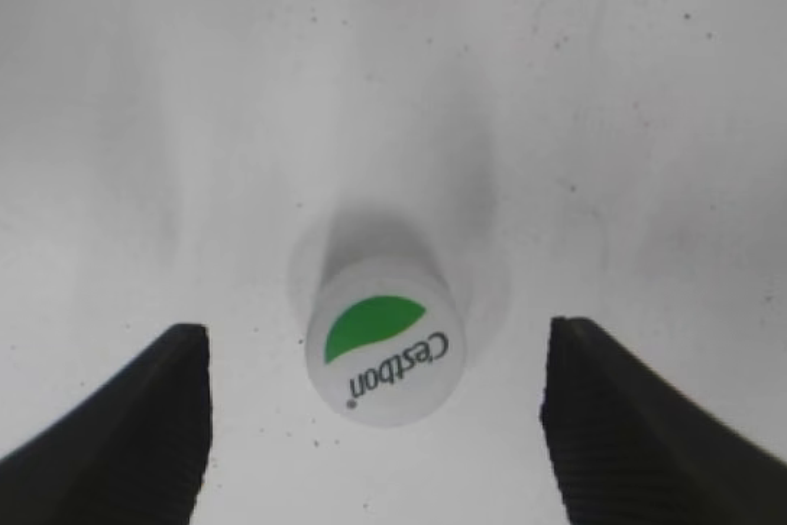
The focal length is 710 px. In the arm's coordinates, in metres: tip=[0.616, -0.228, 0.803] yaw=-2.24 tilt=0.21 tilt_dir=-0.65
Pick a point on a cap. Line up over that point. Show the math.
Cap: pixel (384, 352)
Going straight down, the gripper lands at: (382, 352)
Error right in the image ~ 0.000 m
Error up in the image ~ 0.000 m
Image right, in the arm's axes = (cos(yaw), sin(yaw)) = (cos(-2.24), sin(-2.24)) = (-0.620, -0.784)
Image up, in the arm's axes = (-sin(yaw), cos(yaw)) = (0.784, -0.620)
Move = error right * image right + error up * image up = 0.000 * (-0.620, -0.784) + 0.000 * (0.784, -0.620) = (0.000, 0.000) m
New position = tip + move = (0.616, -0.228) + (0.000, 0.000) = (0.616, -0.228) m
Distance to move = sqrt(0.000**2 + 0.000**2) = 0.000 m
Lined up before the move (within 0.02 m)? 0.000 < 0.02, so yes
